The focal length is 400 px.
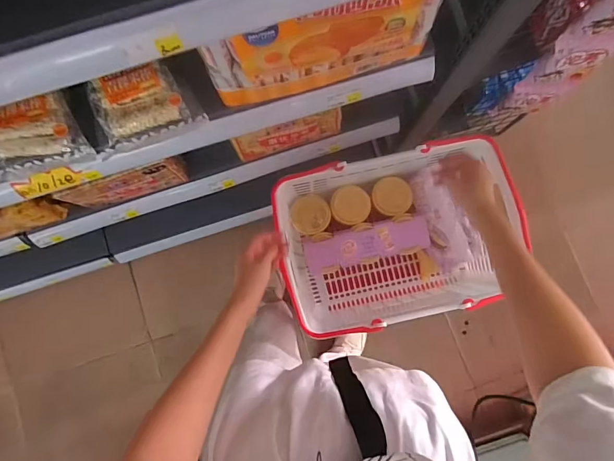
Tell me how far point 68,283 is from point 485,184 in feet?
4.064

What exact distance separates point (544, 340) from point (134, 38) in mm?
520

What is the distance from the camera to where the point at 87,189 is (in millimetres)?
749

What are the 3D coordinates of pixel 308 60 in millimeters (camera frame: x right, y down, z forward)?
(3, -236, 549)

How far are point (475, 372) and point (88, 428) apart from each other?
123.8 cm

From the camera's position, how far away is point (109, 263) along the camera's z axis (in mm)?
1229

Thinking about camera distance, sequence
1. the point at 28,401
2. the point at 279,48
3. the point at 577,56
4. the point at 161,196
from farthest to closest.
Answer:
the point at 28,401 > the point at 161,196 > the point at 577,56 > the point at 279,48

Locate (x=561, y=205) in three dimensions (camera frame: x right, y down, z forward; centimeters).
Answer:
(89.3, -8.7, 139.3)

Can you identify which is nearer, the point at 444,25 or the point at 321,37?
the point at 321,37

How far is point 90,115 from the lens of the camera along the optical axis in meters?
0.589

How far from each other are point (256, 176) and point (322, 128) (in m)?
0.190

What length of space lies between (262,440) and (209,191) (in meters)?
0.588

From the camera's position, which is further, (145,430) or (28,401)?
(28,401)

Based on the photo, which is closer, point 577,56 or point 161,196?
point 577,56

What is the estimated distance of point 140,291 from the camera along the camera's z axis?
129.0 centimetres

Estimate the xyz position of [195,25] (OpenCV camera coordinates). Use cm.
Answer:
(-12.7, -23.4, 45.2)

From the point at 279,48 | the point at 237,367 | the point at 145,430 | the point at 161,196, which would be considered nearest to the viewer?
the point at 145,430

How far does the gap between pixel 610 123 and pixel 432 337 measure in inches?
36.36

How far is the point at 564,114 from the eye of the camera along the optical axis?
4.462 feet

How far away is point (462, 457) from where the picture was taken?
0.445 m

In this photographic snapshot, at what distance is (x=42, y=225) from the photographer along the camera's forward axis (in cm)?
86.0

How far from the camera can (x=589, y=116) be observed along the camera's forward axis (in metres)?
1.335

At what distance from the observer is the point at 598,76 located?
1.299 meters
